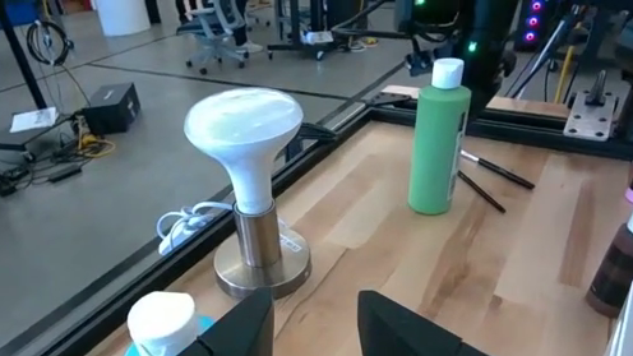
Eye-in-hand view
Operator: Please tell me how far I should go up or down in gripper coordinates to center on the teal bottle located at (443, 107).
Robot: Shift 34 millimeters up.
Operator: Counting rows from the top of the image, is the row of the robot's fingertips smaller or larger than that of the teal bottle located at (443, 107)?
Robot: The row number is larger for the robot's fingertips.
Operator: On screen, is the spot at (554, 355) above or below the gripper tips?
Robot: In the photo, the spot at (554, 355) is below the gripper tips.
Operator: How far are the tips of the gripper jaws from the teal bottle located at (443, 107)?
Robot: Estimated at 353 millimeters.
